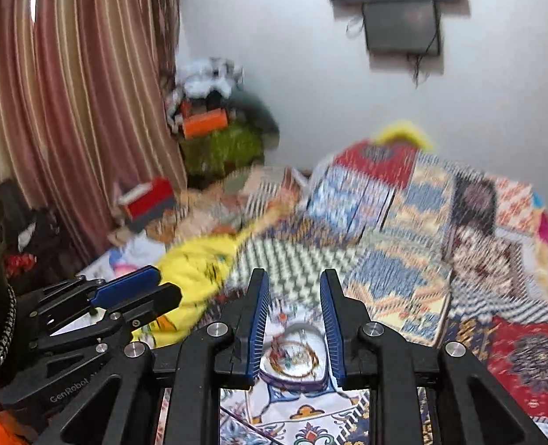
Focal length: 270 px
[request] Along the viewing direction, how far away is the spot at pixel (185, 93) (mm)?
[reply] 1573 mm
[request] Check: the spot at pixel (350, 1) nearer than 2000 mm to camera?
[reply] yep
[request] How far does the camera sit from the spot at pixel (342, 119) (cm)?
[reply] 153.4 cm
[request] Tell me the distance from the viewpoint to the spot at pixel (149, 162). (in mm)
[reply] 1773 mm
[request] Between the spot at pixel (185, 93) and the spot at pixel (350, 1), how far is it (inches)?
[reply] 45.4 in
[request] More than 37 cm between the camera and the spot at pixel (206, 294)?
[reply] yep
